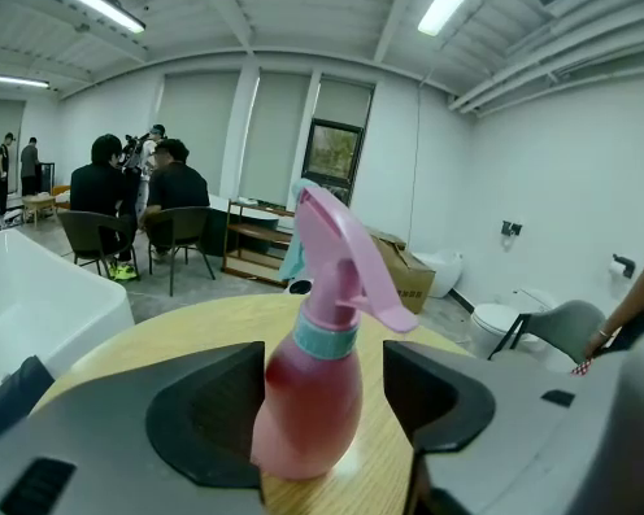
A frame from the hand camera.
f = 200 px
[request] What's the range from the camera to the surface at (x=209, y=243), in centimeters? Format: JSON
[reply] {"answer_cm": 190.1}
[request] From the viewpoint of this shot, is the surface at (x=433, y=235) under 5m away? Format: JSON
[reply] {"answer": true}
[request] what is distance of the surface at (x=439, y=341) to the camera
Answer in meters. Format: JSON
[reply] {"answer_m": 0.291}
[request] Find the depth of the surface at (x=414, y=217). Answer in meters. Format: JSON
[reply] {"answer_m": 2.453}
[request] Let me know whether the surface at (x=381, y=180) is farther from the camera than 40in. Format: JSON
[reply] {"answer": true}
